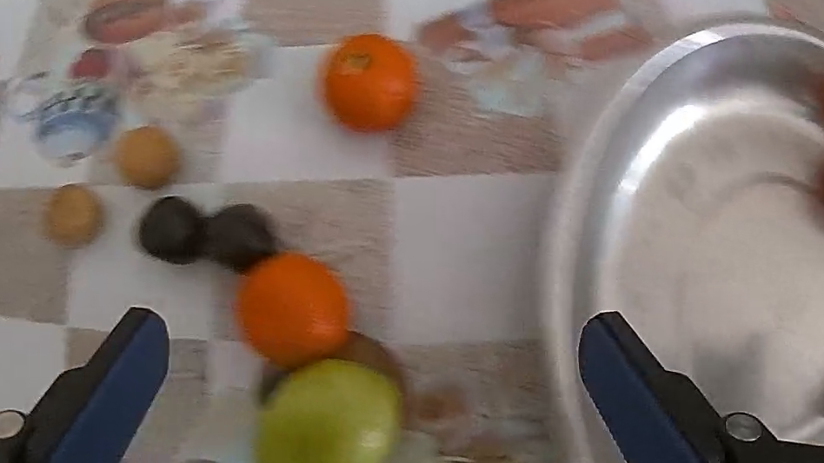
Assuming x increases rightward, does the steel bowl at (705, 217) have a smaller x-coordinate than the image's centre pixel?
no
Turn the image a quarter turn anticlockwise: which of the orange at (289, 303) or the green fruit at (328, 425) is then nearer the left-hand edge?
the orange
